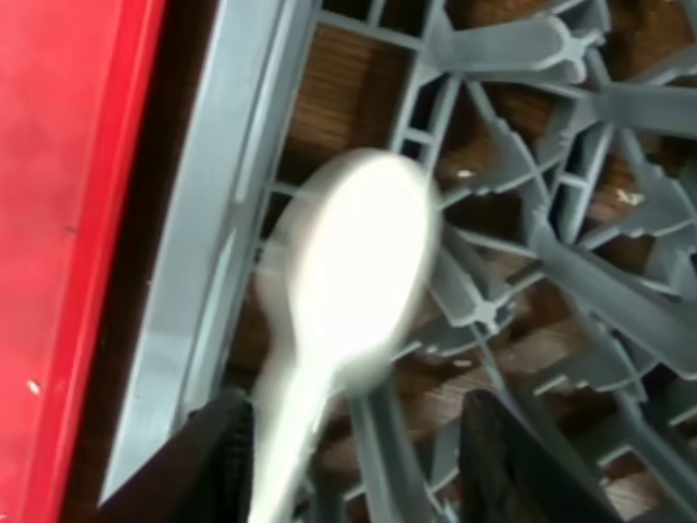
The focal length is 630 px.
[request] Locate the grey dishwasher rack with one point. If something is missing from the image, reply unknown.
[reply] (x=225, y=173)
